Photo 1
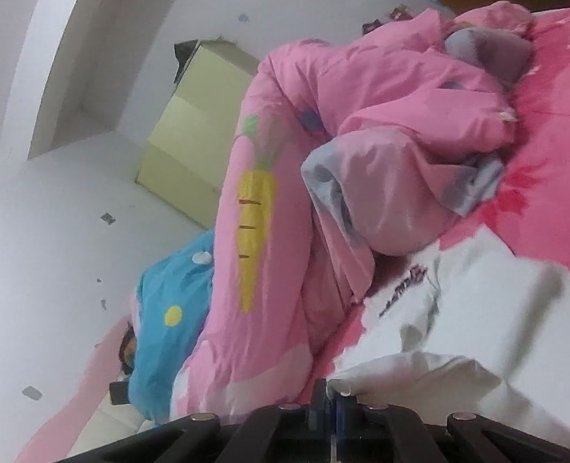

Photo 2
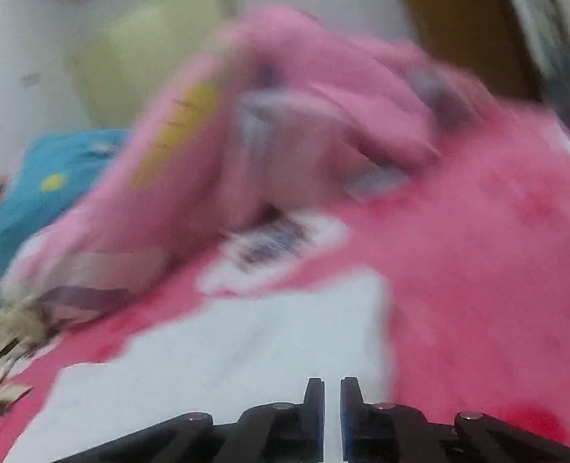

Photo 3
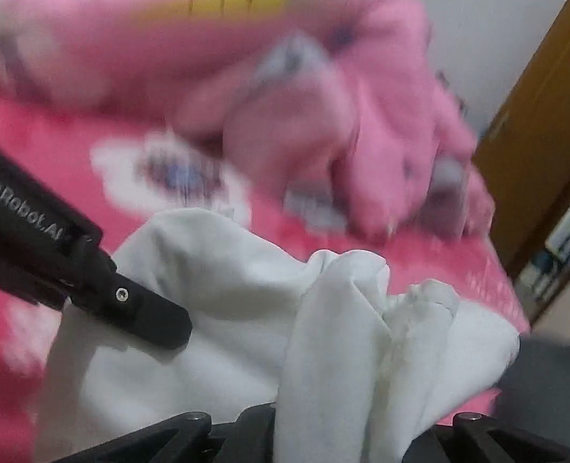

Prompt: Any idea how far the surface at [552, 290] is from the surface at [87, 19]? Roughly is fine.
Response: Around 193 cm, point to point.

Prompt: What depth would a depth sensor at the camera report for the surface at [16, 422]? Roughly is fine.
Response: It's roughly 18 cm from the lens.

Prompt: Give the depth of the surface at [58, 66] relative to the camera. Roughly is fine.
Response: Somewhere near 47 cm.

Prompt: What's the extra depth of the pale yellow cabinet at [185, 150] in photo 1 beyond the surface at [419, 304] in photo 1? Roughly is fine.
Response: Roughly 199 cm farther from the camera.

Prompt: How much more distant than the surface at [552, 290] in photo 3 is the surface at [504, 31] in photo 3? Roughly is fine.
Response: About 43 cm further away.

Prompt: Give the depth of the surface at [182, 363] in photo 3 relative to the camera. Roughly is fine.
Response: Roughly 13 cm from the viewpoint.

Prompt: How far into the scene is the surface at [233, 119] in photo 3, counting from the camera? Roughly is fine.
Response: Depth: 55 cm.

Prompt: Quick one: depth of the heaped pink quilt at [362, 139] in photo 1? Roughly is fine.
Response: About 53 cm.

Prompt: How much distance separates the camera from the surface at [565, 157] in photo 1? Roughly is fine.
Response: It's 36 cm away.

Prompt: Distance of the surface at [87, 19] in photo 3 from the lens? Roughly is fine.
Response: Maybe 45 cm.

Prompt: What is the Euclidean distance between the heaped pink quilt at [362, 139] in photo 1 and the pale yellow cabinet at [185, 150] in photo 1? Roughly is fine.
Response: roughly 206 cm

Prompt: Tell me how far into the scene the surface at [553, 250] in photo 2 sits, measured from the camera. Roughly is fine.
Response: Around 30 cm.

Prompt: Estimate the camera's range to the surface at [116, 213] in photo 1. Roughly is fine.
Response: Approximately 236 cm.

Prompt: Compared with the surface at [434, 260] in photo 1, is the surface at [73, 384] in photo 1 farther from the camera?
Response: Yes

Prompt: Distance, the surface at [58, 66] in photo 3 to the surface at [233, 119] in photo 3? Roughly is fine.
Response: 27 cm

